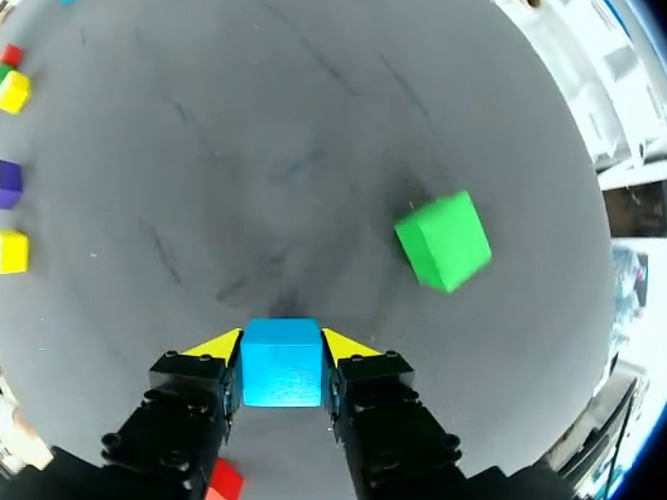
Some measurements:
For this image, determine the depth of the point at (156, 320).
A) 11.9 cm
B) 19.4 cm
A

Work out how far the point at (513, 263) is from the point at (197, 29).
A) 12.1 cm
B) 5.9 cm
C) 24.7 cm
C

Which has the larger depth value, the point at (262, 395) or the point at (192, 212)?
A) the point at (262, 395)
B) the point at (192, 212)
B

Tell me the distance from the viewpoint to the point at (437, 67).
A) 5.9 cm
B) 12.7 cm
B

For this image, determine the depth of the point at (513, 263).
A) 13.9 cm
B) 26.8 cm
A

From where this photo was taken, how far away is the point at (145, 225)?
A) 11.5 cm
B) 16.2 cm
A

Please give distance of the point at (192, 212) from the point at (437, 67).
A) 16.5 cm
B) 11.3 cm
A

